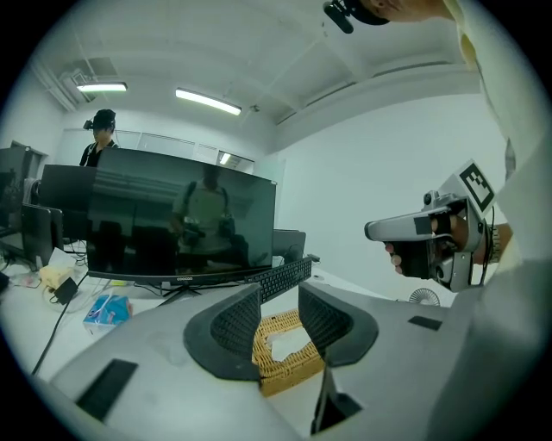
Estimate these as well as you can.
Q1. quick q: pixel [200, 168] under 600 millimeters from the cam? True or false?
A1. True

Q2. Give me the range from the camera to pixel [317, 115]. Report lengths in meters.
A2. 2.078

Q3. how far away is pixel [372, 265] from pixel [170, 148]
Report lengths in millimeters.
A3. 3690

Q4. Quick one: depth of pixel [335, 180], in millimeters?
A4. 1540

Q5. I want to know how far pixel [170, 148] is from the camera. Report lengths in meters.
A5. 1.954

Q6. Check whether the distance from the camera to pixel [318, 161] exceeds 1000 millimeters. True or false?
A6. True

